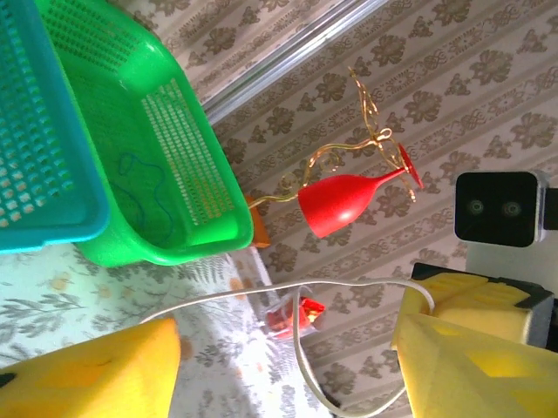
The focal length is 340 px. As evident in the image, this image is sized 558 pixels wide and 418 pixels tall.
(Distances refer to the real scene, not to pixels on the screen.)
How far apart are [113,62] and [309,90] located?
39.9 centimetres

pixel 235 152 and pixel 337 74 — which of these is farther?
pixel 235 152

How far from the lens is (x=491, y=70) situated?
0.63m

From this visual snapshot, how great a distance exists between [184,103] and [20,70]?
0.897ft

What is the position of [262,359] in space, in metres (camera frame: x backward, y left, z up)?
(-0.547, 0.031, -0.242)

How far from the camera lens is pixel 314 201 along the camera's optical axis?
50.2 centimetres

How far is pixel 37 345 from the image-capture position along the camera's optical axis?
0.28 meters

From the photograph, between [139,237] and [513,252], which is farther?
[139,237]

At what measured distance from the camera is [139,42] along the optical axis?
520 mm

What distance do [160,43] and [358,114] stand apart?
1.318ft

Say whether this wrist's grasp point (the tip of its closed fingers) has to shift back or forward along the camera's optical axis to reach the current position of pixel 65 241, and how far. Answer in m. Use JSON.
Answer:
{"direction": "forward", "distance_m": 0.140}

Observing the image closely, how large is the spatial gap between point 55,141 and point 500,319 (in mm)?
328

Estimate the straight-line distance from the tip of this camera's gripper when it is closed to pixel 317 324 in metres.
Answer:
0.67

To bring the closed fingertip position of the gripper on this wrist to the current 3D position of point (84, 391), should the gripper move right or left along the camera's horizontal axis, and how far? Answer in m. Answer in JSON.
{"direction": "left", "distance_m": 0.037}

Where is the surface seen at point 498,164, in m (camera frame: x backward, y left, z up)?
(-0.621, -0.399, 0.084)

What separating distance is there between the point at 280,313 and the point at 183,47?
0.51 metres

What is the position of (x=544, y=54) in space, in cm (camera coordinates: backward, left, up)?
(-59.8, -46.6, 27.6)

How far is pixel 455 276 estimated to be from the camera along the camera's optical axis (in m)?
0.17

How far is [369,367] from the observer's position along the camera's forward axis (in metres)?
0.69

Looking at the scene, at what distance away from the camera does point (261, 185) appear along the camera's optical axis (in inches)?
31.18

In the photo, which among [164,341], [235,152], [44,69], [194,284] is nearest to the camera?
[164,341]

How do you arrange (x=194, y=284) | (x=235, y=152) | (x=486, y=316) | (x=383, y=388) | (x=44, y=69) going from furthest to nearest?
(x=235, y=152)
(x=383, y=388)
(x=194, y=284)
(x=44, y=69)
(x=486, y=316)

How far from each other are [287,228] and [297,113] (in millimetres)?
260

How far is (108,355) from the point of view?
72 millimetres

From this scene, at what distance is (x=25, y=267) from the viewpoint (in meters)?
0.30

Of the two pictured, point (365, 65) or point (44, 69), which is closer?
point (44, 69)

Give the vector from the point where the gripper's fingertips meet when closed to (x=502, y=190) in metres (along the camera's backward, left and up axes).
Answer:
(-0.089, -0.118, 0.045)
